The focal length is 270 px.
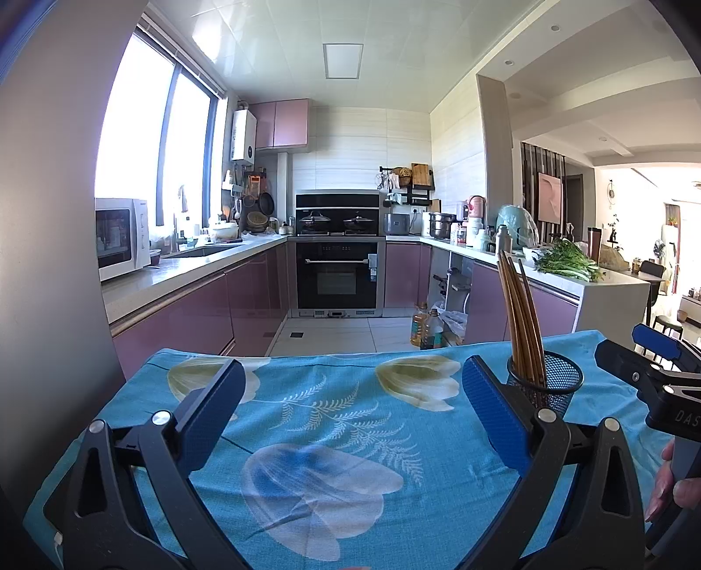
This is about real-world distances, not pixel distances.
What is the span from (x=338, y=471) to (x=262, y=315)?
1573mm

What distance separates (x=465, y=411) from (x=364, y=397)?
13.5 centimetres

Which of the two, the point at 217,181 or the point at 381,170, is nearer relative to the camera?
the point at 217,181

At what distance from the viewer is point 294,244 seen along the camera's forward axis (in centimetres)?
242.8

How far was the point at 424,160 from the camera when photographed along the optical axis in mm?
2826

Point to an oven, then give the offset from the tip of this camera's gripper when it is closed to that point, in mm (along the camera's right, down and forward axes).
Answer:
(338, 280), offset (-143, -64, 2406)

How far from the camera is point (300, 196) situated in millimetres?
2750

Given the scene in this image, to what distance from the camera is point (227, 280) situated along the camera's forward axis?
1.10m

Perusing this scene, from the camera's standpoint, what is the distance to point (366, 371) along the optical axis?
1.231 feet

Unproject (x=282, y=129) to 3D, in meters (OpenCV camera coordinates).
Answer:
(-0.734, -1.606, 2.417)

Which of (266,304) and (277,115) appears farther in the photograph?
(277,115)

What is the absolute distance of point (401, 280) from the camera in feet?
8.41

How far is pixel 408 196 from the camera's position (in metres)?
2.88

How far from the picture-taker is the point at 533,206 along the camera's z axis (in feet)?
9.95

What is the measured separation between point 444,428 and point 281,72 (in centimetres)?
258.9

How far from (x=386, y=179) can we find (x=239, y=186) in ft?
5.10

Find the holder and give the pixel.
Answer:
(553, 386)

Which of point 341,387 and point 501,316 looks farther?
point 501,316

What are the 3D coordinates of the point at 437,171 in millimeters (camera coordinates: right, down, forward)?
(934, -1238, 2698)
